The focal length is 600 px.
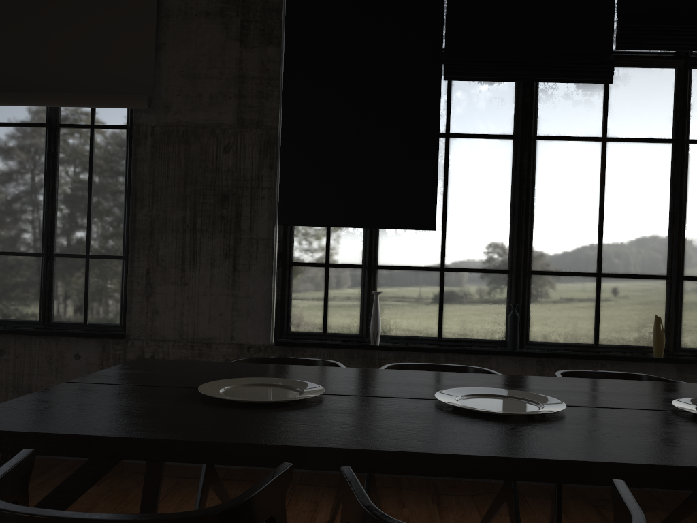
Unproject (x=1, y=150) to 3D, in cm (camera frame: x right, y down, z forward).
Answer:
(-280, -105, 485)

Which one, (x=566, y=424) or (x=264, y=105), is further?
(x=264, y=105)

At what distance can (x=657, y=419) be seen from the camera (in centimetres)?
235

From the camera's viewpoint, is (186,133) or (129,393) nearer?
(129,393)

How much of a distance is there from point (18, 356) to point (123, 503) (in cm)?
167

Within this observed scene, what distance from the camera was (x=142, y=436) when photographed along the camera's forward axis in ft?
5.99

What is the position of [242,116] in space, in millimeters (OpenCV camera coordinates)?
(-815, -1270, 4648)

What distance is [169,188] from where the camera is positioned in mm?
4677

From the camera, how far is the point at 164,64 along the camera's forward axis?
4675mm

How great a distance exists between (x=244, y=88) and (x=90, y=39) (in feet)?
4.14

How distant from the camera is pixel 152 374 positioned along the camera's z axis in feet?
9.57

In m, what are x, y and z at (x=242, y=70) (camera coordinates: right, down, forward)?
(-0.82, -1.62, 4.65)

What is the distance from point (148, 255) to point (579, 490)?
3.71 m

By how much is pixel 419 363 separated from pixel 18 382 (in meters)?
3.21

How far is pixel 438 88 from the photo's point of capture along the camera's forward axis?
15.0ft

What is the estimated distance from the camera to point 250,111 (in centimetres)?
464

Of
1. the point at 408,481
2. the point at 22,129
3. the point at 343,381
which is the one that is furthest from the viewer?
the point at 22,129

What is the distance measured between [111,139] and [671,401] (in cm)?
428

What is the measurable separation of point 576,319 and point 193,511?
3.92m

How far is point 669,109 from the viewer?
15.0 feet

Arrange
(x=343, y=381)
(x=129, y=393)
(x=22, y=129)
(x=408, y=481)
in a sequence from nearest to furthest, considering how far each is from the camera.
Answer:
(x=129, y=393), (x=343, y=381), (x=408, y=481), (x=22, y=129)

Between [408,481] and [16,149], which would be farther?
[16,149]

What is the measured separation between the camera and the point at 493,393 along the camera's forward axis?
8.82 feet
